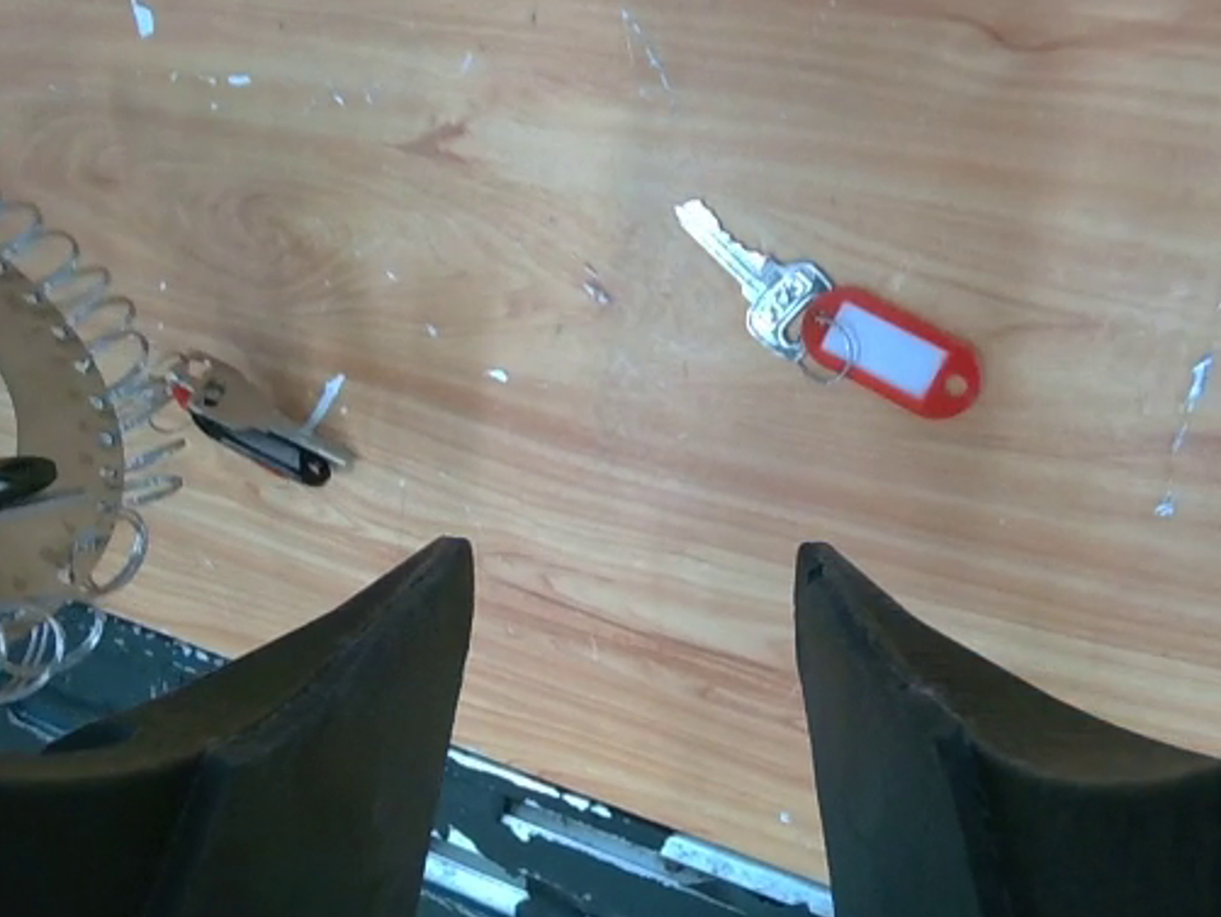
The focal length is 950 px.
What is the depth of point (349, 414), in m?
0.313
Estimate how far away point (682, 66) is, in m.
0.249
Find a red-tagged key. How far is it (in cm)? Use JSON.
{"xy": [859, 336], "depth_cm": 24.8}
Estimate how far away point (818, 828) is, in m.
0.292
